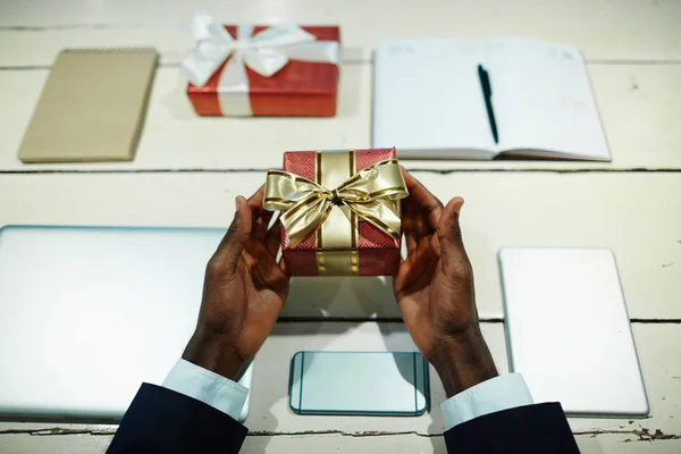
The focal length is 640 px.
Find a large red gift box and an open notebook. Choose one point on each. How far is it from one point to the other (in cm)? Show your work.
Large red gift box: pixel (278, 86), depth ~ 78.5 cm
Open notebook: pixel (462, 115), depth ~ 79.1 cm
Offset across the image ~ 22.9 cm
Depth offset = 79.1 - 78.5 = 0.6 cm
Total distance = sqrt(offset across the image**2 + depth offset**2) = sqrt(22.9**2 + 0.6**2) = 22.9 cm
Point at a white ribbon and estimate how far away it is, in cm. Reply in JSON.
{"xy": [250, 56], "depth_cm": 79.4}
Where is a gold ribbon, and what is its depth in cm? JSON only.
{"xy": [337, 206], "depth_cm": 63.5}
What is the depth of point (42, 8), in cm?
93.2
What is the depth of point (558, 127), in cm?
78.8
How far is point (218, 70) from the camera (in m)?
0.791
